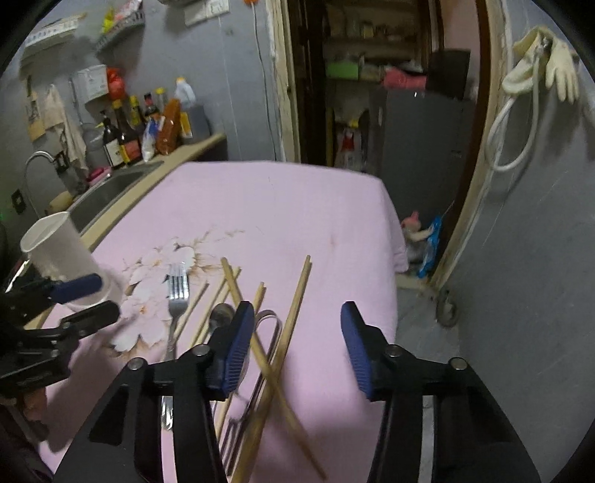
What's the camera's distance to pixel column 319, row 386?
About 15.4 centimeters

If you stretched a string from pixel column 268, row 75 straight to pixel column 157, row 207, how long would it be?
About 52.2 centimeters

I'd like the distance from the camera to pixel column 157, row 207.
About 37.8 centimeters

Let me know whether pixel column 241, row 338 is farther from the camera than 7 centimeters. (Y/N)
Y

Which of pixel column 305, row 265 or pixel column 177, row 152 is the shorter distance from the camera?
Pixel column 305, row 265

Is pixel column 474, row 273 in front of pixel column 268, row 75, as seen from the camera? (Y/N)
N

